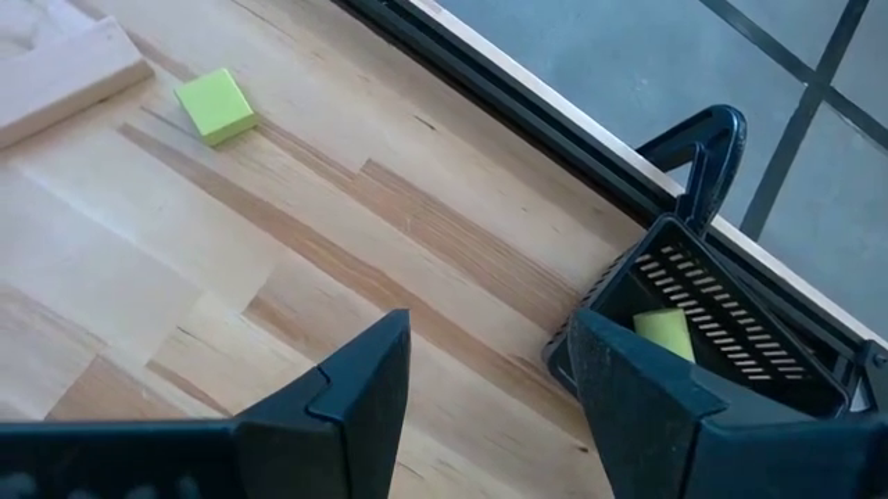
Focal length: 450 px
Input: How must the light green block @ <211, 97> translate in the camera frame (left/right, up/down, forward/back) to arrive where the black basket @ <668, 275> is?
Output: right 10.3in / down 3.8in / forward 1.2in
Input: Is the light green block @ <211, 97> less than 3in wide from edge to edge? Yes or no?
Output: yes
